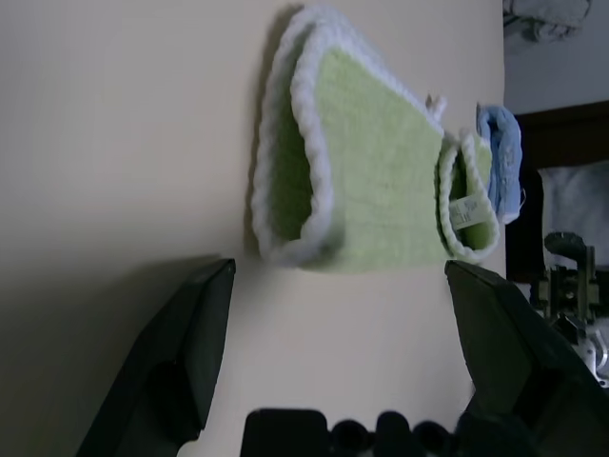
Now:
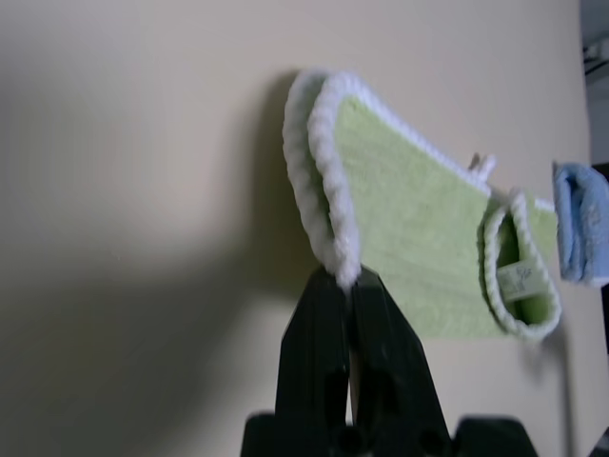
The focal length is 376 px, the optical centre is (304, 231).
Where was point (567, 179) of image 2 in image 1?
[488, 121]
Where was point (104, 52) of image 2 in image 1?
out of view
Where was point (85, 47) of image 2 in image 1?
out of view
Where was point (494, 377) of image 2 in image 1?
[429, 305]
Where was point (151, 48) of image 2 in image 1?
out of view
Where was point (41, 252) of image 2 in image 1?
out of view
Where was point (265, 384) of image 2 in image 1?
[236, 327]
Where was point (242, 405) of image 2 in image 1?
hidden
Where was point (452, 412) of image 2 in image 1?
[398, 339]
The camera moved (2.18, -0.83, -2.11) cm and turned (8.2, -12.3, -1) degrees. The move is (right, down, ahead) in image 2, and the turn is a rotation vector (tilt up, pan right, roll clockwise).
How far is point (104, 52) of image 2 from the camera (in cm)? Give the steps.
Match in image 1: out of view, so can't triangulate
Depth by eye ~ 13.5 cm
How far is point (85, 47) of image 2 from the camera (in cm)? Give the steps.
Match in image 1: out of view, so can't triangulate
Depth by eye ~ 13.1 cm
